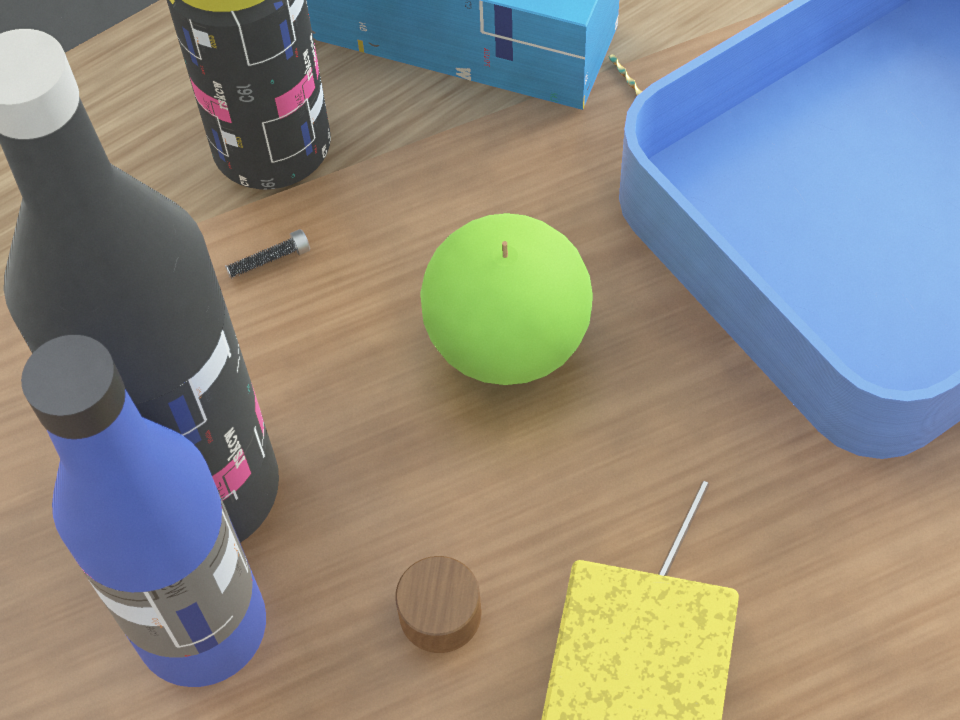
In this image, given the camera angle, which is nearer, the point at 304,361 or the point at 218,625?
the point at 218,625

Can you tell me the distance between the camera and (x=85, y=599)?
2.339 ft

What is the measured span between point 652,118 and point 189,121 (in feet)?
0.830

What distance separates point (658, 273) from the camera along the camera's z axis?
2.596ft

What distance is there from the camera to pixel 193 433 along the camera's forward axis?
2.055ft

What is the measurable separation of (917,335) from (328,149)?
319mm

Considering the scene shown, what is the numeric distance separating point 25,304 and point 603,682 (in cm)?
27.9

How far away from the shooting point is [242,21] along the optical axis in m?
0.708

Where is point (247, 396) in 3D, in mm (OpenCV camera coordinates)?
(-98, 15, 659)

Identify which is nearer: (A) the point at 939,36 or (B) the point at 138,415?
(B) the point at 138,415

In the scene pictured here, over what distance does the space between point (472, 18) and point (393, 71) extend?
7.0 cm

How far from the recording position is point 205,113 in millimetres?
780

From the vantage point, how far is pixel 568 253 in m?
0.722

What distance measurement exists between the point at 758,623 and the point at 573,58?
0.307 metres

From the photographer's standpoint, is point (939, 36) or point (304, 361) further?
point (939, 36)

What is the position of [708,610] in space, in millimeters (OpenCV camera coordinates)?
(97, 107, 662)

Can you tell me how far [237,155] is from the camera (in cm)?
79.5

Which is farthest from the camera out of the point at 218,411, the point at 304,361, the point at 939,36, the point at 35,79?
the point at 939,36

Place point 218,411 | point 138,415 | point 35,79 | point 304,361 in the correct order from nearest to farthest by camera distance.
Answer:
point 35,79, point 138,415, point 218,411, point 304,361

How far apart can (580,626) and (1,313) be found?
34.3 cm

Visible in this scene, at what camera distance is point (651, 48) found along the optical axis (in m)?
0.865

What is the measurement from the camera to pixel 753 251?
0.792 meters

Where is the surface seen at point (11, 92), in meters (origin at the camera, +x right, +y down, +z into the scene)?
(-0.143, -0.081, 0.474)
